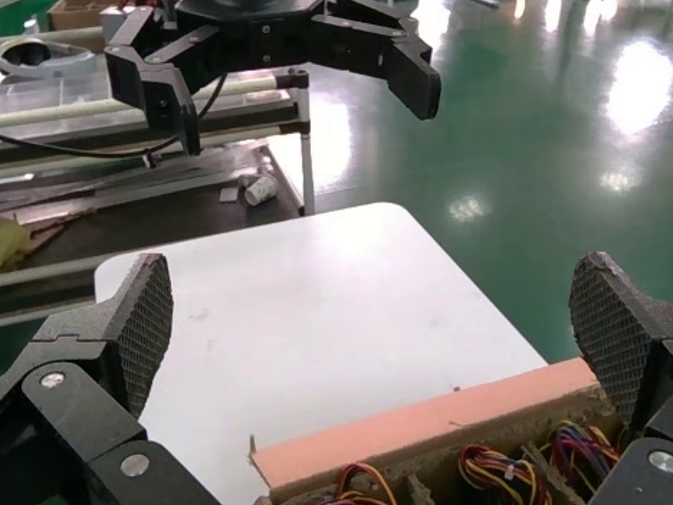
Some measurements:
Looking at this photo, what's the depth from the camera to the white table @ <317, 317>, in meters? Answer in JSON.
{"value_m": 0.95}
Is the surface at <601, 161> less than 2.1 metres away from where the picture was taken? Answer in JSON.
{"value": false}
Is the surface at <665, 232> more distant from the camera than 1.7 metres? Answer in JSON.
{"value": true}
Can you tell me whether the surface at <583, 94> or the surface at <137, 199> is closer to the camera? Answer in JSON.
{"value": "surface at <137, 199>"}
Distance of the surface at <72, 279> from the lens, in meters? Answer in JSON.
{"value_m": 1.50}
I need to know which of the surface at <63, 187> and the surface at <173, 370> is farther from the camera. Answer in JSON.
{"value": "surface at <63, 187>"}
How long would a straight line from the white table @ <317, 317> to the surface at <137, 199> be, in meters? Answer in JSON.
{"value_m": 1.06}
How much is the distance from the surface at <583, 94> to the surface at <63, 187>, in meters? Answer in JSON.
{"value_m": 2.67}
